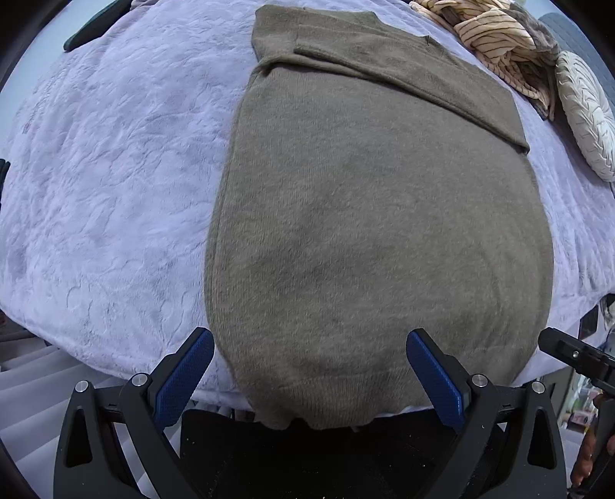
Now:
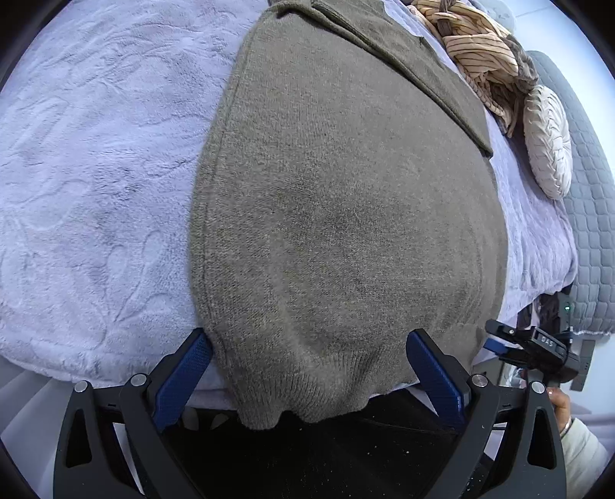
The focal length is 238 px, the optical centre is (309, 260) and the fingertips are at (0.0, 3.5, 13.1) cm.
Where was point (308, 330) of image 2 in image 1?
[292, 358]
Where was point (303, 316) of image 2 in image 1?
[288, 347]
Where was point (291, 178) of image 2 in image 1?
[269, 247]
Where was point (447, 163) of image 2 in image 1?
[460, 179]
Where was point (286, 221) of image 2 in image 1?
[269, 279]
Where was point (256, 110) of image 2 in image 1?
[243, 193]
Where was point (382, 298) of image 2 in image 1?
[367, 330]
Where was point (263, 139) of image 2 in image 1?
[250, 217]
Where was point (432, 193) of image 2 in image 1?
[429, 223]
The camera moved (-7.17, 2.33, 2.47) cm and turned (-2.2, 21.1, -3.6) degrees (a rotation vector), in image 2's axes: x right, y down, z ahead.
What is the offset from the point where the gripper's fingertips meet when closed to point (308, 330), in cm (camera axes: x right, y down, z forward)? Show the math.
Match in image 1: (292, 358)
Lens distortion: small
Corrected for the turn = (292, 358) rotated by (2.2, -21.1, 3.6) degrees = (191, 353)
Parallax in x = 191 - 308 = -117 px
Pixels from centre = 191 - 309 = -118 px
Depth = (focal length * move right - pixels from centre * move ahead) / parallax = (238 * (-7.17) - (-118) * 2.47) / (-117) = (-1706.46 - (-291.46)) / (-117) = -1415 / (-117) = 12.1 cm
Right of the camera = (x - centre x) * depth / focal length = (308 - 309) * 12.1 / 238 = -0.1 cm
Down from the camera = (y - centre y) * depth / focal length = (330 - 260) * 12.1 / 238 = 3.6 cm
Offset = (right, down, depth) - fingertips = (-0.1, 3.6, 12.1) - (0.0, 3.5, 13.1) = (-0.1, 0.1, -1.0) cm
Between the fingers? yes
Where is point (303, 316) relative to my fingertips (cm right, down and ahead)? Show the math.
Match in image 1: (288, 347)
Lens distortion: small
Corrected for the turn = (288, 347) rotated by (2.2, -21.1, 3.6) degrees = (187, 341)
Parallax in x = 187 - 303 = -116 px
Pixels from centre = 187 - 309 = -122 px
Depth = (focal length * move right - pixels from centre * move ahead) / parallax = (238 * (-7.17) - (-122) * 2.47) / (-116) = (-1706.46 - (-301.34)) / (-116) = -1405.12 / (-116) = 12.1 cm
Right of the camera = (x - centre x) * depth / focal length = (303 - 309) * 12.1 / 238 = -0.3 cm
Down from the camera = (y - centre y) * depth / focal length = (316 - 260) * 12.1 / 238 = 2.8 cm
Offset = (right, down, depth) - fingertips = (-0.3, 2.8, 12.1) - (0.0, 3.5, 13.1) = (-0.3, -0.7, -1.0) cm
Between the fingers? yes
